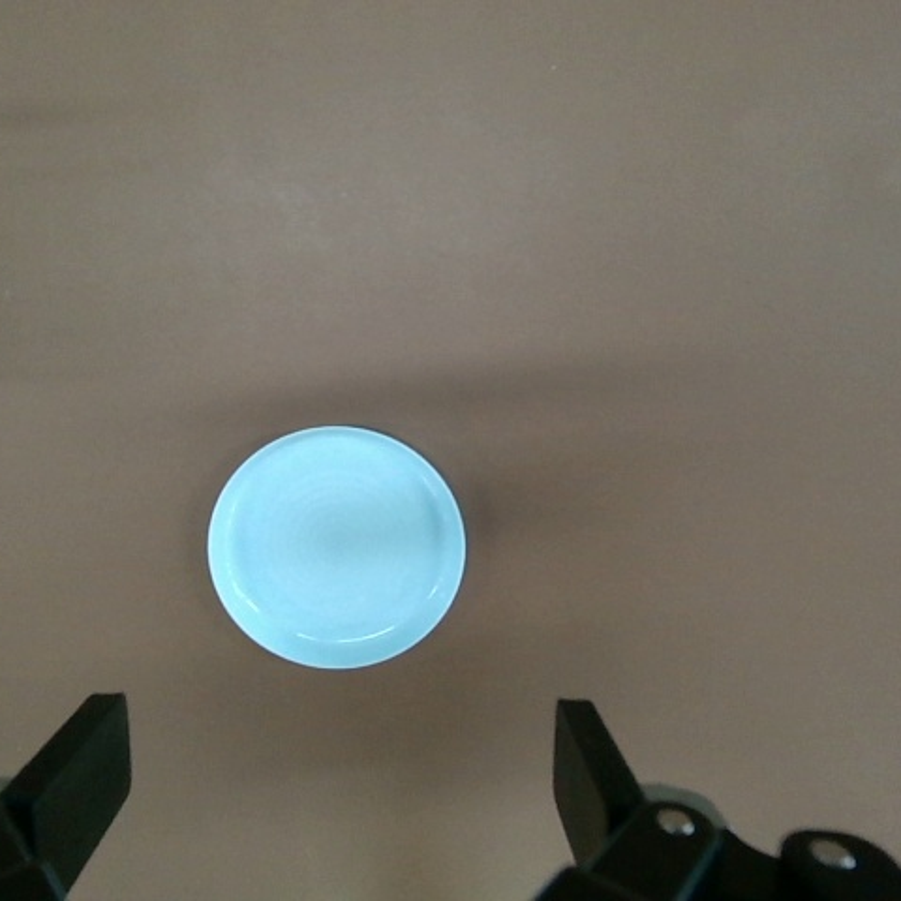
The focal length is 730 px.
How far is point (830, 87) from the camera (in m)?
0.482
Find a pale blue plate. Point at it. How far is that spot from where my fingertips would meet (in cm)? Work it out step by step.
Where the fingertips would meet: at (349, 717), depth ≈ 16.4 cm
Pale blue plate: at (336, 545), depth ≈ 54.1 cm
Forward = object depth - fingertip depth = 54.1 - 16.4 = 37.7 cm
Right of the fingertips ≈ -3.4 cm
Down from the fingertips ≈ 0.9 cm
Straight-line distance = √(forward² + right² + down²) = √(37.7² + (-3.4)² + 0.9²) = 37.9 cm
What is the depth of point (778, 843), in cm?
61.3
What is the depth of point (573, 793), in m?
0.134
